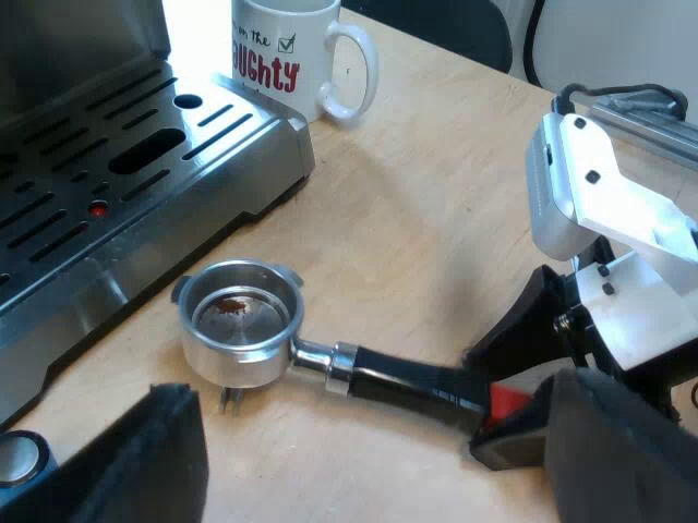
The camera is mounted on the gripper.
Question: Which is closest to the camera between the spot at pixel x=638, y=133 and the spot at pixel x=8, y=222?
Answer: The spot at pixel x=8, y=222.

Question: Which is closest to the camera between the spot at pixel x=136, y=484 and the spot at pixel x=281, y=50?
Answer: The spot at pixel x=136, y=484.

Question: Which is closest to the camera between the spot at pixel x=537, y=253 and the spot at pixel x=522, y=85?
Answer: The spot at pixel x=537, y=253.

Question: Does the spot at pixel x=202, y=74 lie beyond 300 millimetres of the camera?
Answer: Yes.

Question: Please compute the straight-line distance between the spot at pixel x=638, y=133 and the spot at pixel x=522, y=85.
Answer: 118 millimetres.

